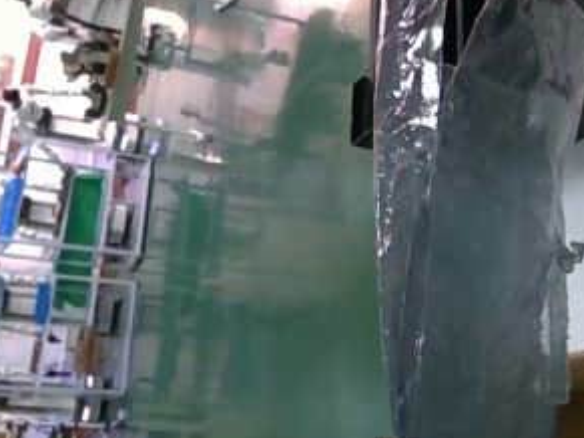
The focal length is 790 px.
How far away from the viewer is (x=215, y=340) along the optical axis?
4.470 meters

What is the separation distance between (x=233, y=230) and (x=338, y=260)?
1.496m

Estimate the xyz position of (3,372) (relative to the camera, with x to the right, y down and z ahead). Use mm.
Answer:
(-2241, 1193, 6459)

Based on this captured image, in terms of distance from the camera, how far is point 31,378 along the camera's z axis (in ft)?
20.938

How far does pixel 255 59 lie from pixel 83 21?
3.346ft

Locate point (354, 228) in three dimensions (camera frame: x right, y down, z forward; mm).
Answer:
(240, 32, 2970)

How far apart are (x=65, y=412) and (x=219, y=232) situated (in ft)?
8.597

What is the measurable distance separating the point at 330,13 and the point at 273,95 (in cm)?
71.7

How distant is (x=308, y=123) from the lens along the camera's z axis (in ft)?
11.866

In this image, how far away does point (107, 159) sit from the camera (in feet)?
22.370

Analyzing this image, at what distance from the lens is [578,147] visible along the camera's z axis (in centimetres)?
62.3

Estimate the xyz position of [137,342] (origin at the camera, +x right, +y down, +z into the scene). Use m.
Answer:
(-1.193, 0.961, 6.384)

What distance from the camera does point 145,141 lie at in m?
7.089

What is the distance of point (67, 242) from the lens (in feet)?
20.519

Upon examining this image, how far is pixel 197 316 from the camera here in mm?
4870

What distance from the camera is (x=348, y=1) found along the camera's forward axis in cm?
338.8

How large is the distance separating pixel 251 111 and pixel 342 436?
2.218 meters
